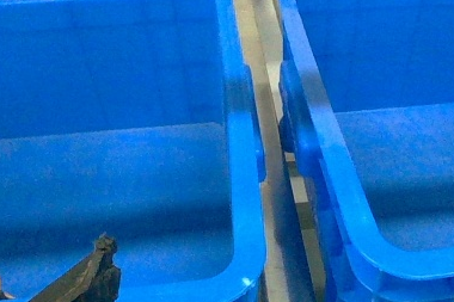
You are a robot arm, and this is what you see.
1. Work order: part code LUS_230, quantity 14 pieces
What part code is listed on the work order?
LUS_230
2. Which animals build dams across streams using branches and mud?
Beavers build dams out of branches and mud.
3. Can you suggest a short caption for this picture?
Two empty blue bins side by side
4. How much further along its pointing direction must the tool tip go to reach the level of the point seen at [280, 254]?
Looks like 229 mm.
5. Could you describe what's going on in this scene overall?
Two blue bins with rounded rims sit next to each other, seen from above, and the parts of them in view look empty. A narrow gap between them shows a beige surface underneath. Something dark pokes in at the lower left corner, probably part of the gripper.
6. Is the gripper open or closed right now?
I can't tell, because only a dark piece at the lower left edge is in view.
